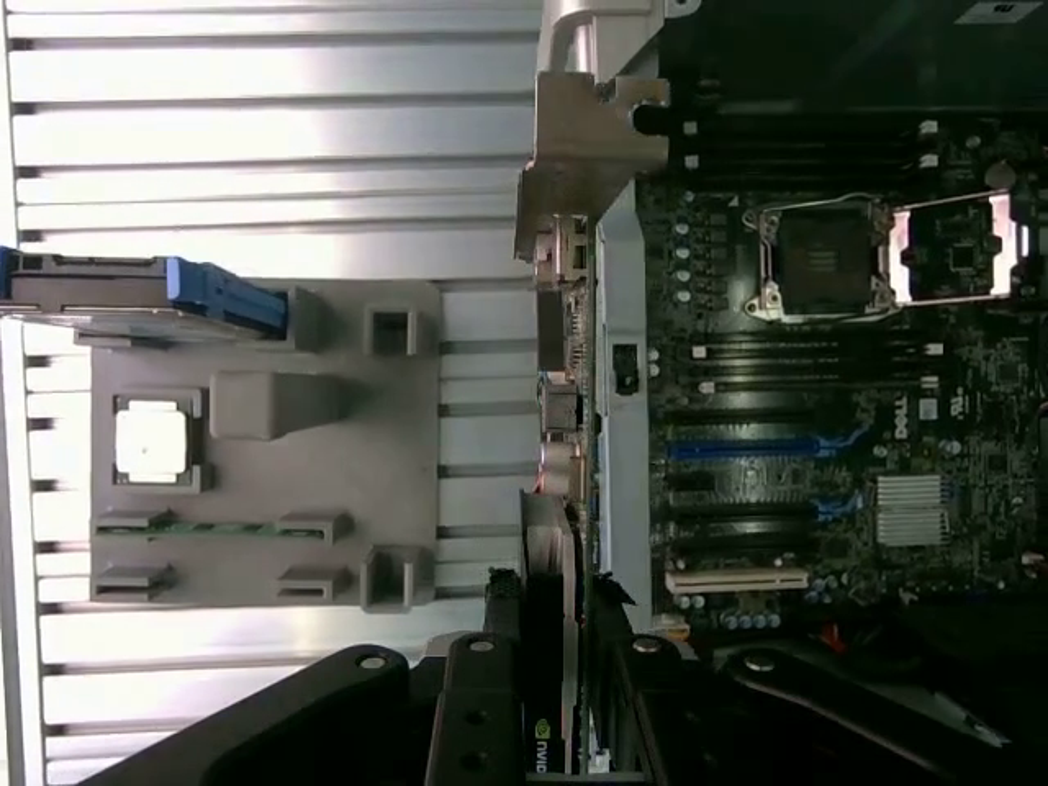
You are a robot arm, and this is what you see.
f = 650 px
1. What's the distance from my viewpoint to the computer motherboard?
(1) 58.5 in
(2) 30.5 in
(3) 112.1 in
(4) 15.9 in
(4) 15.9 in
